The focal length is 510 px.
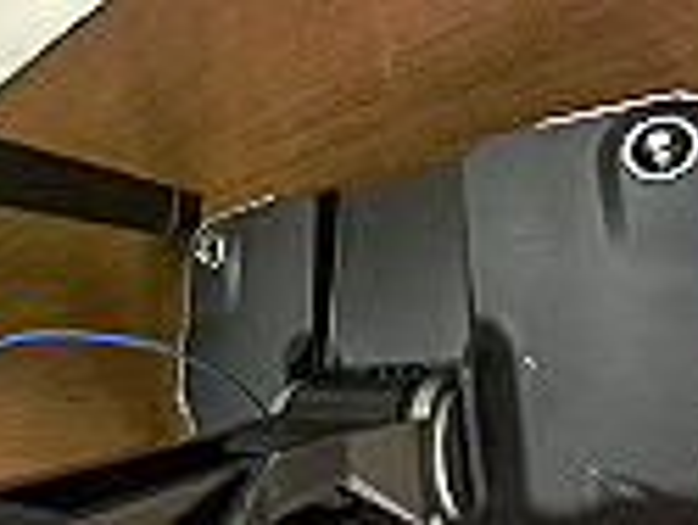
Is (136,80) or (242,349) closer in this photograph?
(242,349)

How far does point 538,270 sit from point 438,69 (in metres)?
0.383

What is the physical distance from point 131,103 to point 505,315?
97.0cm

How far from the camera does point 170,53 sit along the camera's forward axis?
3.625ft

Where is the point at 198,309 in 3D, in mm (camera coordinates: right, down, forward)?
(-211, 67, 712)

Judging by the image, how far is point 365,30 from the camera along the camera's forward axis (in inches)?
31.83

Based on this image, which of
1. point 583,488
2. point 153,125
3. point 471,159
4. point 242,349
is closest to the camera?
point 583,488

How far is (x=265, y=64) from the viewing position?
2.944 feet

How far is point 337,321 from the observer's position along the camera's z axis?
61.7 centimetres

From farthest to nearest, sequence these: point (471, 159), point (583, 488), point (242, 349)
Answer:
point (242, 349) → point (471, 159) → point (583, 488)

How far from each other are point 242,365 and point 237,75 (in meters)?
0.562

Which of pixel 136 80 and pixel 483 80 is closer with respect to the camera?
pixel 483 80

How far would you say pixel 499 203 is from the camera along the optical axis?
49.2cm

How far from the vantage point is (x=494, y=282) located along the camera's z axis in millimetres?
477

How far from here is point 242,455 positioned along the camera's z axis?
343 mm

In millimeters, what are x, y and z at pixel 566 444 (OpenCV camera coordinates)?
(180, 151, 415)

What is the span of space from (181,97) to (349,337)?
682mm

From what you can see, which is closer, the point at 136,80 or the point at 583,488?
the point at 583,488

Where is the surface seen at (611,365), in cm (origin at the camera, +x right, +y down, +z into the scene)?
(21.9, 8.6, 41.7)

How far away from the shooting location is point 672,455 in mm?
381

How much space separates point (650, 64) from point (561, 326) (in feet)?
1.065

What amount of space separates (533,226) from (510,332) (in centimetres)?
10.2

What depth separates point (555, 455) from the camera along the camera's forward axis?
415mm
